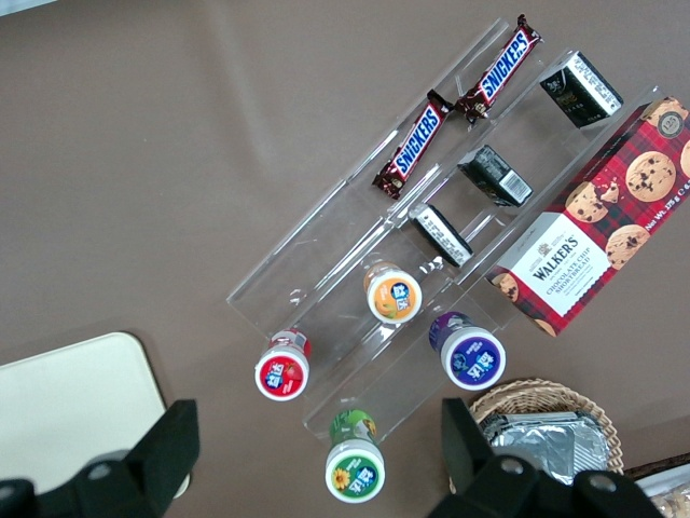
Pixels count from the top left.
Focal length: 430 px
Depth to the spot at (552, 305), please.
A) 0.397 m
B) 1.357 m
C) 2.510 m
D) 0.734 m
A
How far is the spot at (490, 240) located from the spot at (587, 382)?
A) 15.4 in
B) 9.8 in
B
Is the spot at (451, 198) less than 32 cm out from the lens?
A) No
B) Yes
A
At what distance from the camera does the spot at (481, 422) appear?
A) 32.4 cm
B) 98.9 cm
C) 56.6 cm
C
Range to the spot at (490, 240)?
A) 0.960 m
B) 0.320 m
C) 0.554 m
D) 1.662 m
C
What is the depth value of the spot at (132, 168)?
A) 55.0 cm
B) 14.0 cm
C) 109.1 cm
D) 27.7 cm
A
